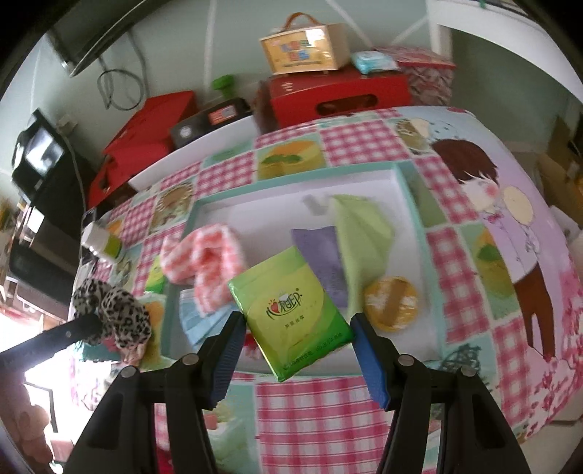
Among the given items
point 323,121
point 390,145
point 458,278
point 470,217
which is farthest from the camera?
point 323,121

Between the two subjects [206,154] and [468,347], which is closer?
[468,347]

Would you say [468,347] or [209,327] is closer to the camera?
[468,347]

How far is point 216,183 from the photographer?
0.37m

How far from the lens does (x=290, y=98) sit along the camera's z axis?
0.41 metres

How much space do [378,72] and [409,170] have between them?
0.35 metres

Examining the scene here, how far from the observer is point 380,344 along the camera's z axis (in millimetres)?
86

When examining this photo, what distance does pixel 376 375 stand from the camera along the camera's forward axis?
7.4cm

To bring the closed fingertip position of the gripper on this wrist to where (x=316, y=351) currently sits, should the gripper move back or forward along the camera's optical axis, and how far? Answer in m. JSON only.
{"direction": "back", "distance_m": 0.027}

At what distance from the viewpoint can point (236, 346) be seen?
100 millimetres

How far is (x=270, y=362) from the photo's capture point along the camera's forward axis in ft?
0.33

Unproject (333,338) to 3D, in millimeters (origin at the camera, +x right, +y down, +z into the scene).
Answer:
(19, 40, 105)

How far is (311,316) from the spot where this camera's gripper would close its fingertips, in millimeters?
22

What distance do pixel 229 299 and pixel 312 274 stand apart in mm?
107

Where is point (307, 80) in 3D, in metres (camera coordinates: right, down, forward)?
(0.030, -0.440, 0.429)

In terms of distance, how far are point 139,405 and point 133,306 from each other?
11.3 centimetres

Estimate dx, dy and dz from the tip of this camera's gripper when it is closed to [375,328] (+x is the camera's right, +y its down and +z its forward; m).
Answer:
(0.070, 0.027, 0.055)

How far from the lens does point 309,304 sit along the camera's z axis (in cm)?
11.3

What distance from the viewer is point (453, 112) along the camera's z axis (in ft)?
0.99

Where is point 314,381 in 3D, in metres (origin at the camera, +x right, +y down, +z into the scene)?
(0.018, 0.117, 0.187)

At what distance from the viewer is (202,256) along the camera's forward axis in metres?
0.24

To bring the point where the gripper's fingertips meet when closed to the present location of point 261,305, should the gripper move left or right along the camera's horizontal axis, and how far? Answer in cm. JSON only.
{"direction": "left", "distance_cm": 1.9}

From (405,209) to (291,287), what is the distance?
0.19 metres

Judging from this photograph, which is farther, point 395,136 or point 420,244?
point 395,136

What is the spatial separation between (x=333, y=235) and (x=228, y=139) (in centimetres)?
37.1

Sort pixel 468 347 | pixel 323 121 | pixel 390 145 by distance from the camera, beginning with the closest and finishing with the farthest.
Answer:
pixel 468 347, pixel 390 145, pixel 323 121

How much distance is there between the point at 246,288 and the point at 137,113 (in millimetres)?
770
